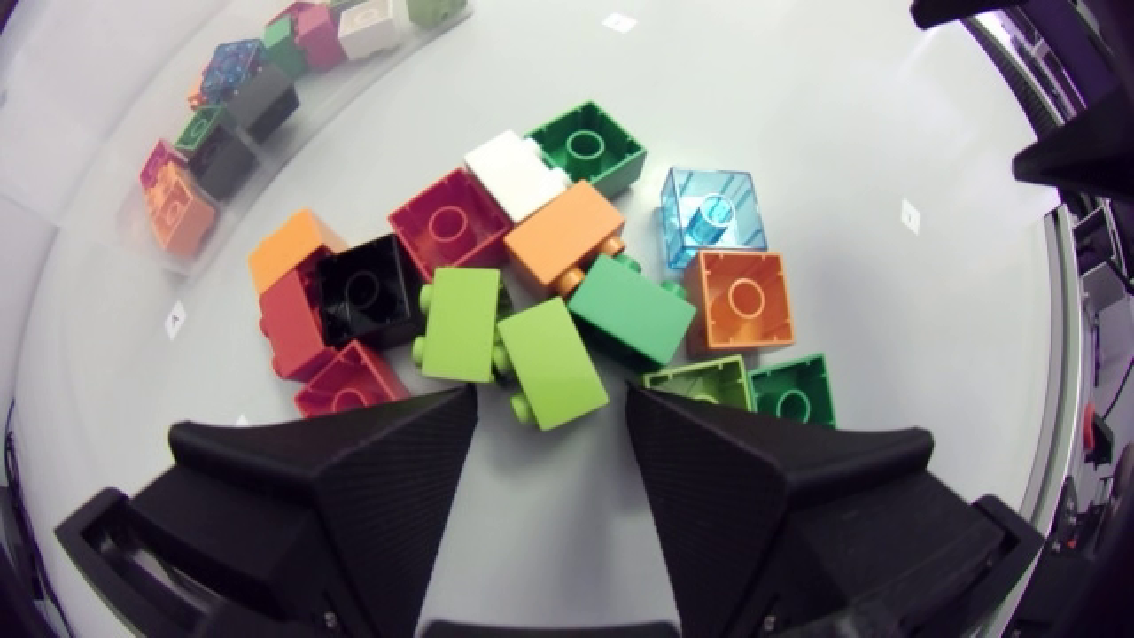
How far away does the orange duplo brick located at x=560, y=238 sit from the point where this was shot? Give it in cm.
11.3 cm
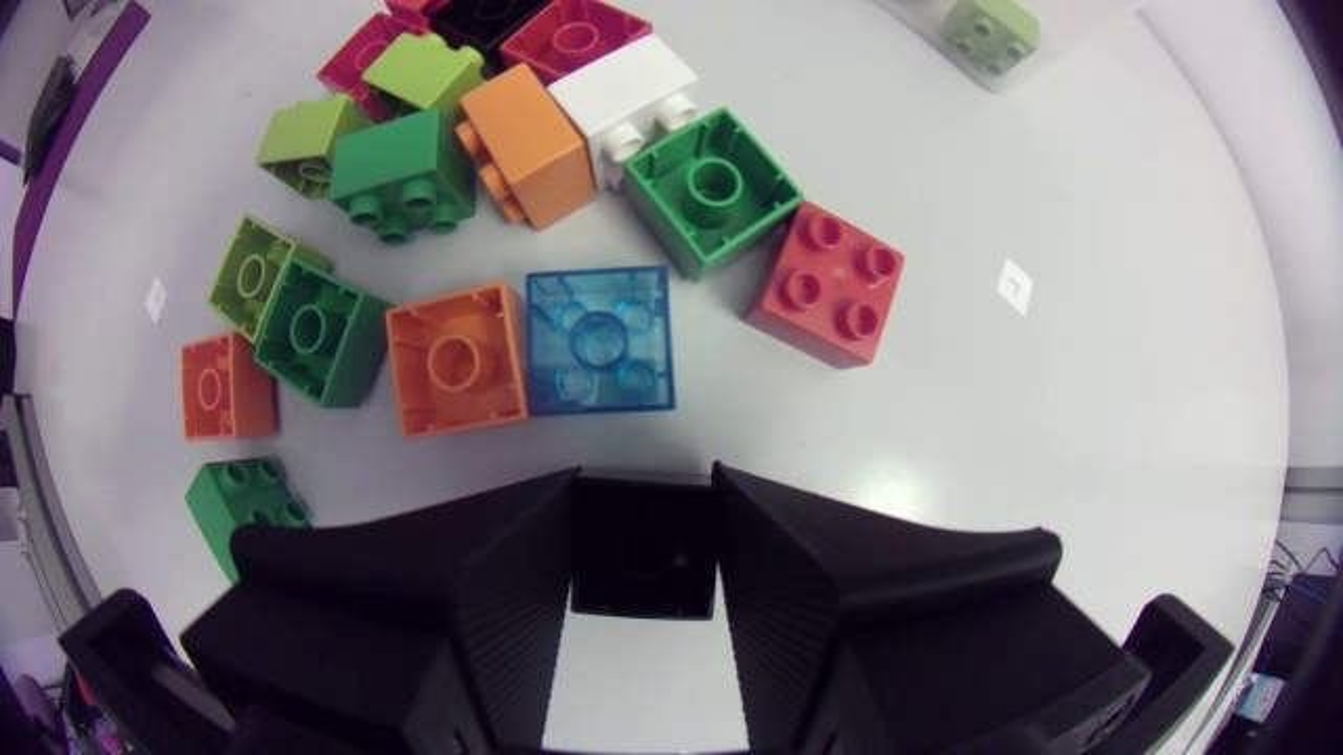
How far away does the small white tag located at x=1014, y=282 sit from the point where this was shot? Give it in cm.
13.0 cm
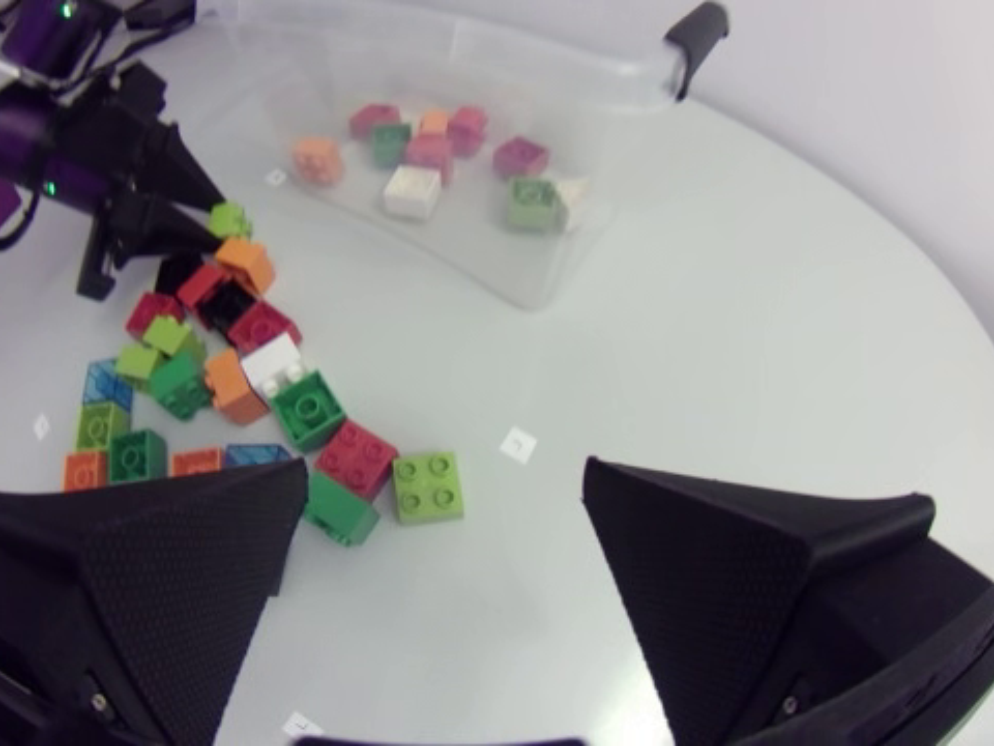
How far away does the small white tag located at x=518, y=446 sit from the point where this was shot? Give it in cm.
24.9 cm
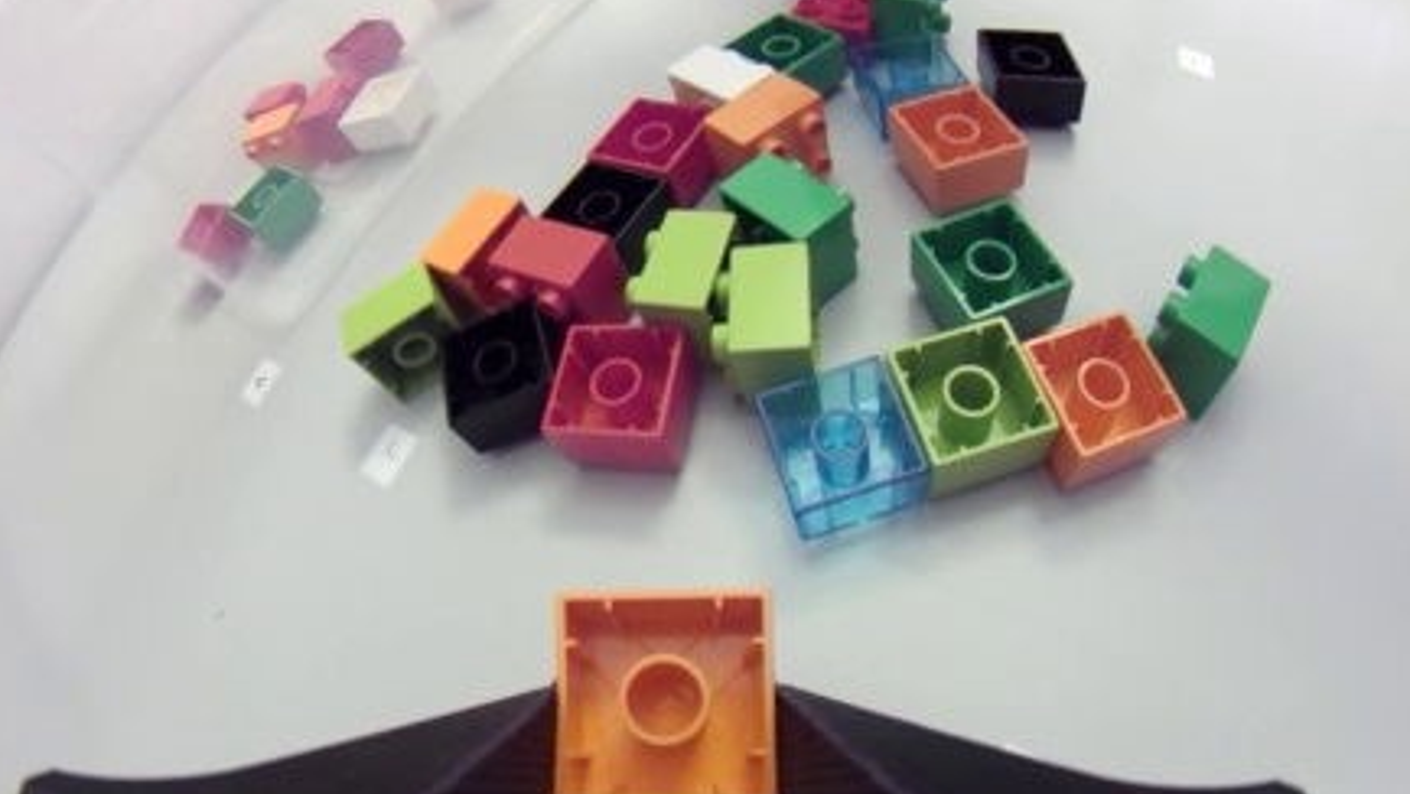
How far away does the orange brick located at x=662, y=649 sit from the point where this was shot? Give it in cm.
11.0 cm
